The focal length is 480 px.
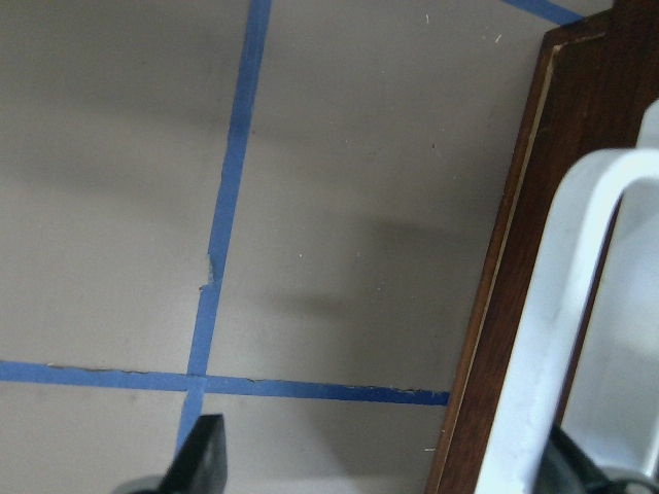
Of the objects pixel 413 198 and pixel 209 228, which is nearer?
pixel 209 228

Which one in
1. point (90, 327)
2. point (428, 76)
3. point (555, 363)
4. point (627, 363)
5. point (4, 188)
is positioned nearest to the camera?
point (555, 363)

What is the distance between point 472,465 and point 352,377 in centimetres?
8.5

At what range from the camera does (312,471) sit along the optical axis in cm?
29.3

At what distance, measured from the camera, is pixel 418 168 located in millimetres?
277

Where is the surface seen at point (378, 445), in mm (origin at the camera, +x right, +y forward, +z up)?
(30, 304, -125)

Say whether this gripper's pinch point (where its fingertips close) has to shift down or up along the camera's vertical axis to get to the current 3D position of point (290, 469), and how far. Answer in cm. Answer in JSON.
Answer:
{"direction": "down", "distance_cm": 7.6}

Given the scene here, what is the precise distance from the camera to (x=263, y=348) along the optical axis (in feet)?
0.878

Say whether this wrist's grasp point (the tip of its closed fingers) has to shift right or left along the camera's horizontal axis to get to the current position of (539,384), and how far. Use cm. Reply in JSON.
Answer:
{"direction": "right", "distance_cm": 4.6}

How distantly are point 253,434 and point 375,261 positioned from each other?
0.402 ft

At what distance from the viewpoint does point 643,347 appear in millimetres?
158

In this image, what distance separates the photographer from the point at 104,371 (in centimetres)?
24.4

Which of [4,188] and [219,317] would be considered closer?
[4,188]

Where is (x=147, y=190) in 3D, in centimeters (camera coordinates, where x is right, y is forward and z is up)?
(-9.0, 23.4, 2.8)

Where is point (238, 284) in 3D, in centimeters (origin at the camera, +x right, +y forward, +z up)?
(-5.0, 25.6, -1.9)

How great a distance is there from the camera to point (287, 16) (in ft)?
0.783

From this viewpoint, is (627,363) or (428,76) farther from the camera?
(428,76)

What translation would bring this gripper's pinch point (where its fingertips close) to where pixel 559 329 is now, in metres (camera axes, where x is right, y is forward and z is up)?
(0.052, -0.027, 0.035)

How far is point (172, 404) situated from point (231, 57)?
0.603 feet

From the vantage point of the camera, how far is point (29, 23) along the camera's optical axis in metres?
0.206

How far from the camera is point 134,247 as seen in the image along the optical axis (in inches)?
9.33

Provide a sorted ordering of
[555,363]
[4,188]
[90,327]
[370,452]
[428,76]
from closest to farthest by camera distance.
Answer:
[555,363] → [4,188] → [90,327] → [428,76] → [370,452]

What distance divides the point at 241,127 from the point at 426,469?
249 millimetres

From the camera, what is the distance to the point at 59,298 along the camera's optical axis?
0.758 feet

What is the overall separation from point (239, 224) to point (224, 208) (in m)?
0.011

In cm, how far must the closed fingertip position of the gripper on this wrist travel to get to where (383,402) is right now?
14.6

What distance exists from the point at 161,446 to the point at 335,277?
133 mm
